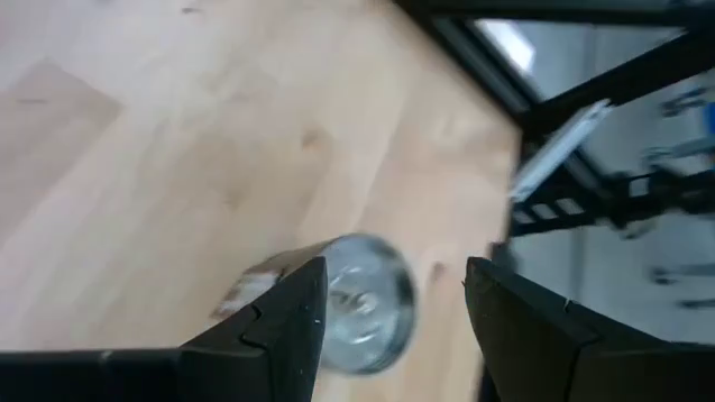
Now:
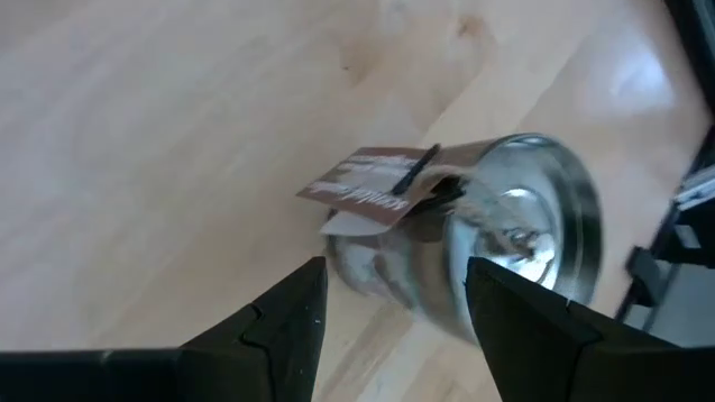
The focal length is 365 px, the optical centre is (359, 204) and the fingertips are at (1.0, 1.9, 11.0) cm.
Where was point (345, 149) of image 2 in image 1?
[240, 260]
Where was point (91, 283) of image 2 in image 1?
out of view
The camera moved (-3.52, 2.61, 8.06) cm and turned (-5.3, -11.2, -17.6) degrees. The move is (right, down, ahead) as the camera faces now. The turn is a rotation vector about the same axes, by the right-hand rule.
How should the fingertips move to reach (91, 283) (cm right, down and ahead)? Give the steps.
In image 1: out of view, so can't triangulate
Depth by eye ~ 13.9 cm
Right of the camera ~ -10.4 cm
Down from the camera ~ 3.0 cm
From the fingertips = (right, down, depth) - fingertips = (-10.4, 3.0, 13.9) - (1.0, 1.9, 11.0) = (-11.4, 1.1, 2.9) cm
Between the fingers? no
